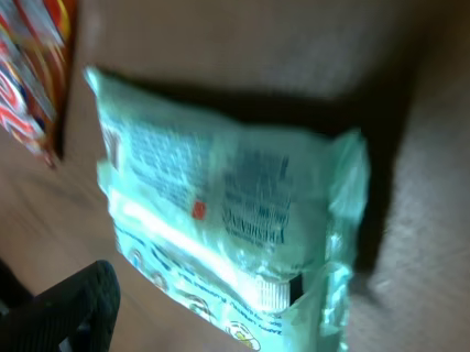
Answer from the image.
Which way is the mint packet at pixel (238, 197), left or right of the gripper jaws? left
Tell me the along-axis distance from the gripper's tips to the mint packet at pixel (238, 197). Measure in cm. 1.4
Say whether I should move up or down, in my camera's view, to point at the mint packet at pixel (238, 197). up
